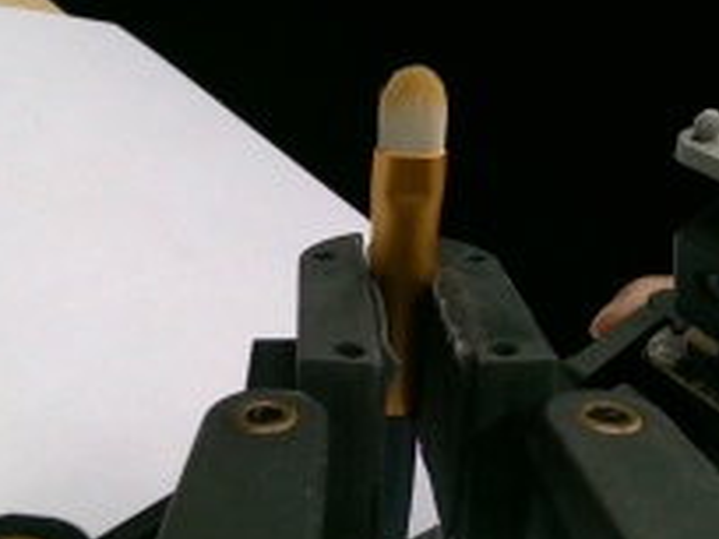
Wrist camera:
Along the camera's viewing axis, the spot at 19,435 is 23.8 cm out.
Along the camera's viewing axis, the spot at 111,213 is 36.7 cm out.
Along the camera's viewing axis, the spot at 495,523 is 8.3 cm out.
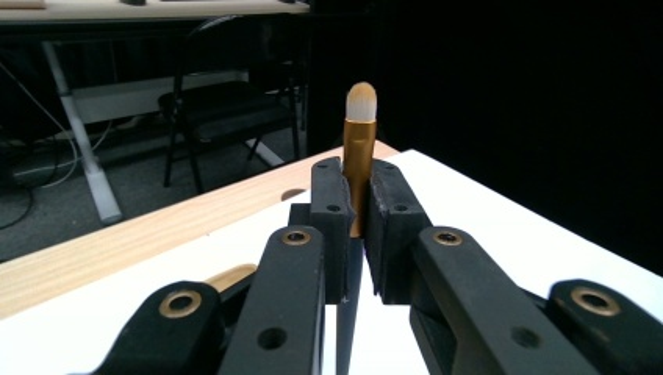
Along the camera's viewing axis, the spot at 338,252 is 8.2 cm out.
Along the camera's viewing axis, the spot at 50,178 is 148.0 cm out.
Along the camera's viewing axis, the spot at 63,355 is 27.8 cm out.
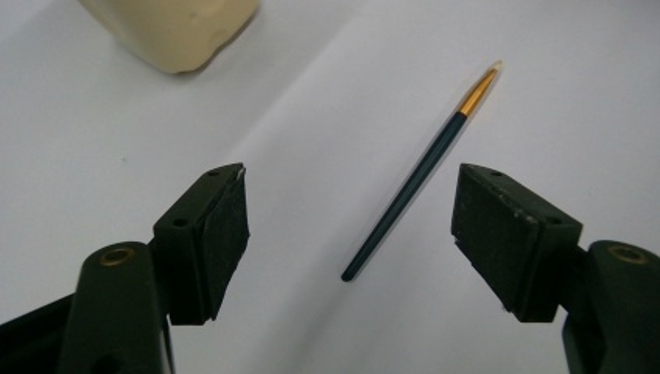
Along the camera's viewing axis, the spot at 349,304 is 16.2 cm out.
Along the camera's viewing axis, the spot at 123,67 is 20.9 cm out.
Along the camera's viewing axis, the spot at 562,88 is 19.3 cm out.
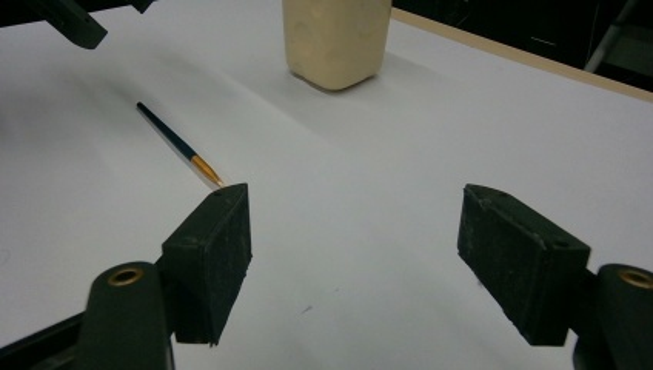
Along the camera's viewing axis, the spot at 299,339 is 15.8 cm out.
Along the camera's viewing axis, the spot at 390,37 is 43.0 cm out.
Along the camera's viewing axis, the spot at 251,347 is 15.6 cm out.
